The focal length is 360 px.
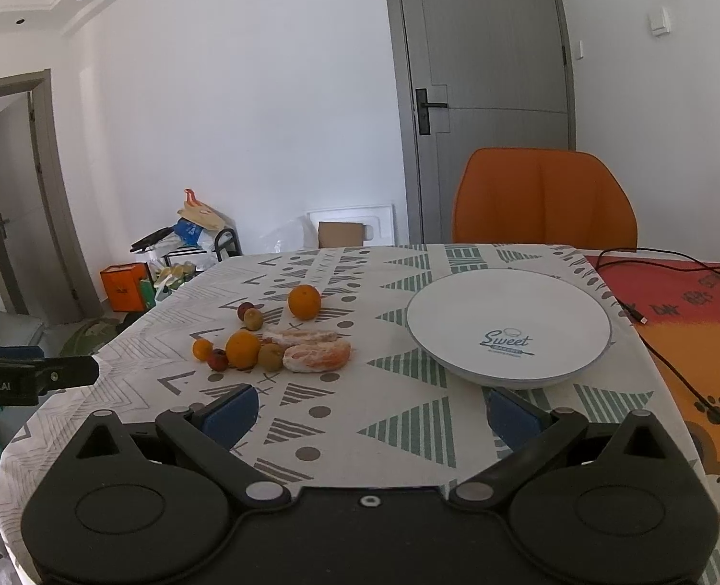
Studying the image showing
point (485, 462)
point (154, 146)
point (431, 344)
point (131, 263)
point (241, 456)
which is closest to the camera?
point (485, 462)

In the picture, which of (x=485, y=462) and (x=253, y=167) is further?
(x=253, y=167)

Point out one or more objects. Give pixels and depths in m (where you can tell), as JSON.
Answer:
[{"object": "large orange", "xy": [304, 301], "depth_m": 0.431}, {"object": "black cable", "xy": [672, 369]}, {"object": "orange chair", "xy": [545, 197], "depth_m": 0.790}]

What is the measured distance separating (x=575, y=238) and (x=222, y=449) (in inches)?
35.90

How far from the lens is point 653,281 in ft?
1.401

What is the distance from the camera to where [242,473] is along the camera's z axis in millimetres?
60

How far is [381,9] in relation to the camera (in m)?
1.365

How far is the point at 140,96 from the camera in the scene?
175.4cm

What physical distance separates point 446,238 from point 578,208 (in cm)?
107.5

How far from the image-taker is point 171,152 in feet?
6.226

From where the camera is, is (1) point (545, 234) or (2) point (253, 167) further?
(2) point (253, 167)

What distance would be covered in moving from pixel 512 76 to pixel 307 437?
71.01 inches

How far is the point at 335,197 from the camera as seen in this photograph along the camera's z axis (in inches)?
73.23

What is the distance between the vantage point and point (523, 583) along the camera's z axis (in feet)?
0.106

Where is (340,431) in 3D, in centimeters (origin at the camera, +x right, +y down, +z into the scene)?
(-1.6, 11.1, 27.2)

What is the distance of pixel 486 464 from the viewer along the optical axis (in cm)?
22.2

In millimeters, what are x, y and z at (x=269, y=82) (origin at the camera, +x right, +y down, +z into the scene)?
(-486, -1121, 1635)

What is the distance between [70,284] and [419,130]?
2788mm
